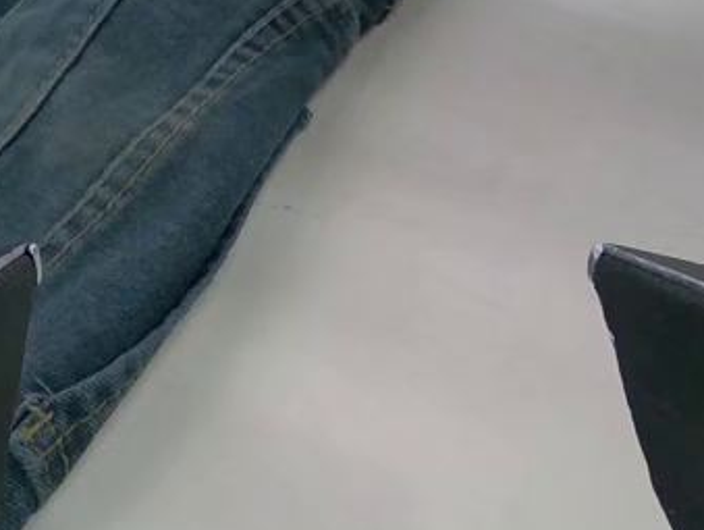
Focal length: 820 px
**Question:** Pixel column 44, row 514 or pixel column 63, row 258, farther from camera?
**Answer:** Pixel column 63, row 258 is further.

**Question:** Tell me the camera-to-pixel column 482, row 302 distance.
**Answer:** Looks like 23 cm.

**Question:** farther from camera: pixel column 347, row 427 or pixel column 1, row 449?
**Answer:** Looks like pixel column 347, row 427.

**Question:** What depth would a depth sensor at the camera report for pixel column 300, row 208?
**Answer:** Somewhere near 25 cm.

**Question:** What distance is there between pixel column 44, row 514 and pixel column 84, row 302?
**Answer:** approx 5 cm

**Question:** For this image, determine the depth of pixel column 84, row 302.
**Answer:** About 21 cm.

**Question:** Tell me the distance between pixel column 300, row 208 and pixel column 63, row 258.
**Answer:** approx 7 cm

